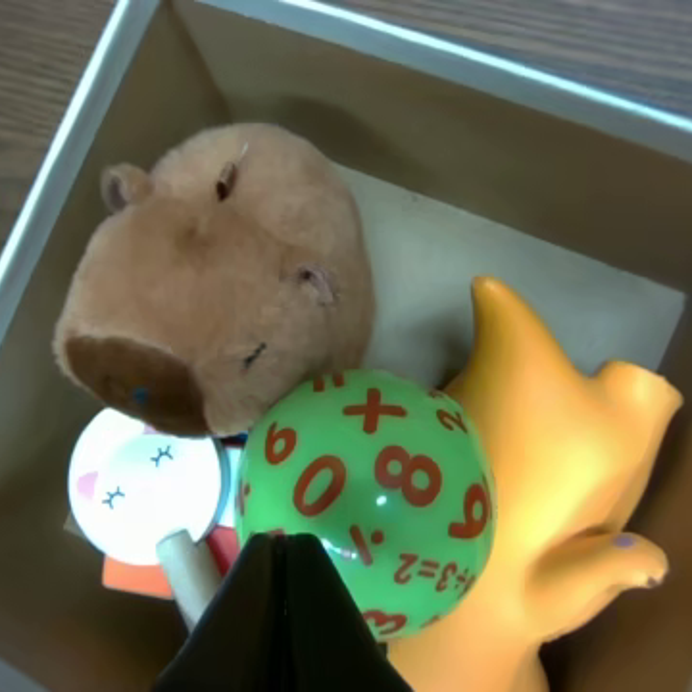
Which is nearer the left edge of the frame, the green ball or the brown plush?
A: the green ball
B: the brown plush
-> B
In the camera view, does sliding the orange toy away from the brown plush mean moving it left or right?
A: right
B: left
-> A
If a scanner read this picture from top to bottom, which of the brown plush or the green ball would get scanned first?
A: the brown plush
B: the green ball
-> A
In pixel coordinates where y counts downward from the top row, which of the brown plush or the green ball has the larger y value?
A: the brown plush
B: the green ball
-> B
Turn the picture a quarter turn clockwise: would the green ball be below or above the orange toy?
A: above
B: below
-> A
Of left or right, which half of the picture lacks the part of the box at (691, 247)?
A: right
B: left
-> B
